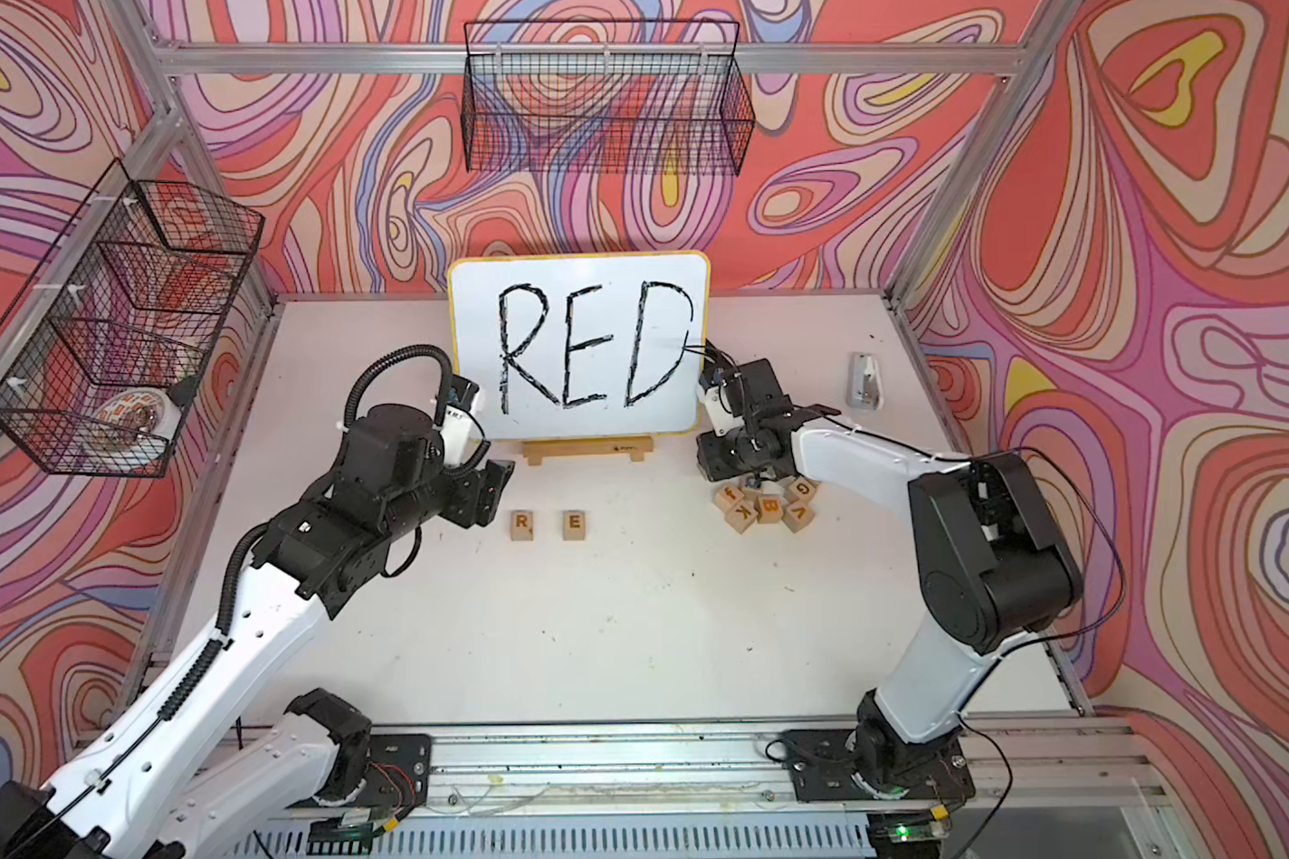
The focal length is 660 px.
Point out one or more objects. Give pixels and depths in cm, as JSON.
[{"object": "tape roll in basket", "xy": [148, 408], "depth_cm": 73.9}, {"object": "wooden whiteboard stand", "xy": [534, 451], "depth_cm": 96.7}, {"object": "aluminium rail at front", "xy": [1010, 767], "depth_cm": 66.6}, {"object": "grey whiteboard eraser", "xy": [865, 373], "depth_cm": 108.4}, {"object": "whiteboard with yellow rim", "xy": [555, 345], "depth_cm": 91.4}]
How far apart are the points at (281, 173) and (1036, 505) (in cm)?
106.5
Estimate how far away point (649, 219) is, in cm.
114.6
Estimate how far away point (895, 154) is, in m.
1.052
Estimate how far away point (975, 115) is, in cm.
99.6
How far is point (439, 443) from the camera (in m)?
0.720
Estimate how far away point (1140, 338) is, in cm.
75.0
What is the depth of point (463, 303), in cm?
88.6
